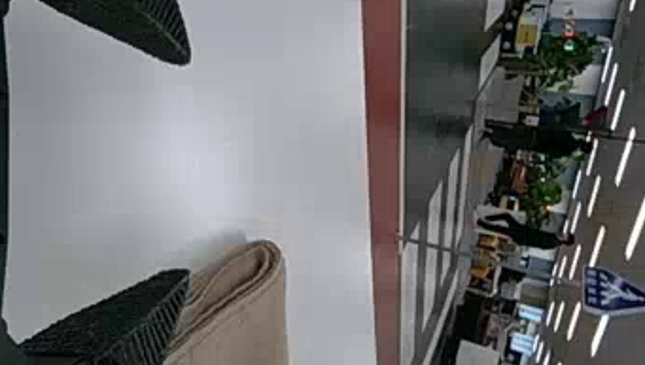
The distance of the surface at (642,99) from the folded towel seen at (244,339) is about 8.9 m.
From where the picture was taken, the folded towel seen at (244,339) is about 0.4 m away.
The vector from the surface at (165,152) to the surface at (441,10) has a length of 3.9 m.
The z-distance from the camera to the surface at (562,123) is 6.0 m.
